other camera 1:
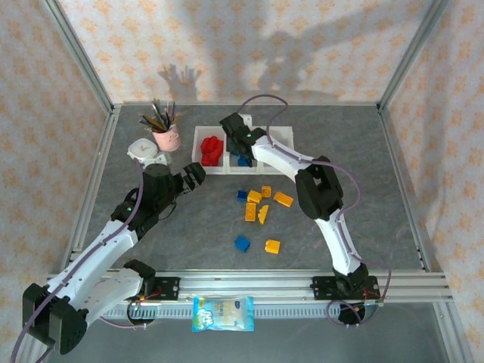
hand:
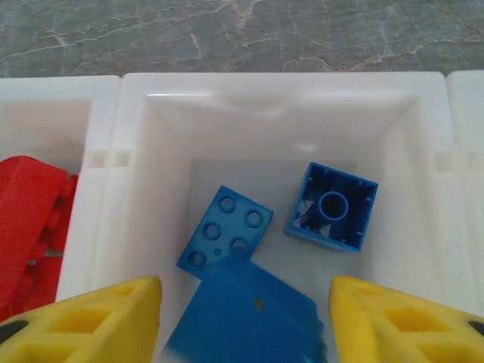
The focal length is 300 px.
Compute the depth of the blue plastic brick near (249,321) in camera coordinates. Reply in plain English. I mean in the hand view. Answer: The camera is 93 mm from the blue plastic brick near (249,321).
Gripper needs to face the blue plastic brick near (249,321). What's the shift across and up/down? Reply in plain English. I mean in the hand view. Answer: The offset is 1 mm to the right and 9 mm down.
